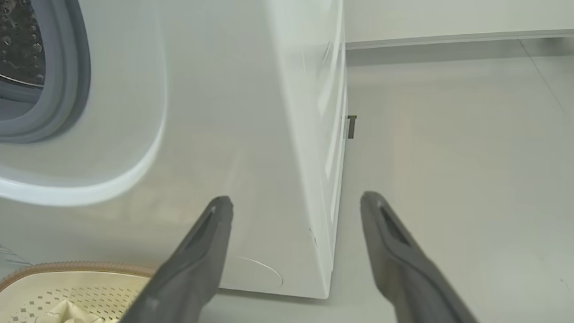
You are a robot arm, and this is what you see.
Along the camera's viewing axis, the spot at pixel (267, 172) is 256 millimeters out.
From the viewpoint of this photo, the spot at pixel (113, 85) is 245 millimeters away.
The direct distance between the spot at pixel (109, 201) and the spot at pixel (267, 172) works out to 186 millimeters.
